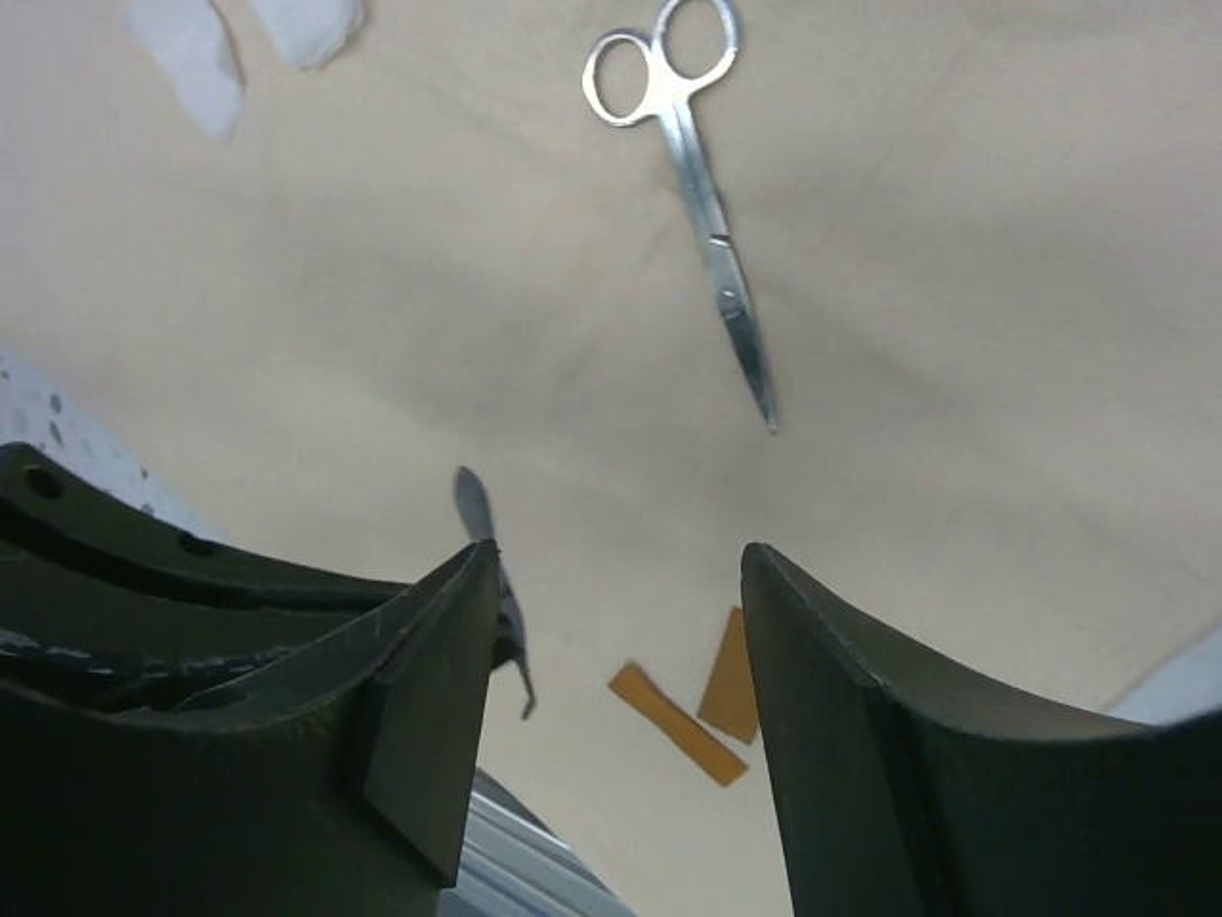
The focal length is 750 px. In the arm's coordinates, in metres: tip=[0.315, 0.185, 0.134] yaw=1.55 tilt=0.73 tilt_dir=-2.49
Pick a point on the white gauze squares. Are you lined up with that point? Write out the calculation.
White gauze squares: pixel (193, 58)
Going straight down, the gripper lands at: (798, 422)
Offset right in the image ≈ -0.277 m
Offset up in the image ≈ 0.131 m
Image right, in the arm's axes = (cos(yaw), sin(yaw)) = (cos(1.55), sin(1.55)) = (0.021, 1.000)
Image up, in the arm's axes = (-sin(yaw), cos(yaw)) = (-1.000, 0.021)
Move = offset right * image right + offset up * image up = -0.277 * (0.021, 1.000) + 0.131 * (-1.000, 0.021) = (-0.137, -0.274) m
Goal = tip + move = (0.315, 0.185) + (-0.137, -0.274) = (0.178, -0.089) m
Length of the move = sqrt((-0.137)^2 + (-0.274)^2) = 0.306 m
Lined up (within 0.02 m)? 0.306 >= 0.02, so no
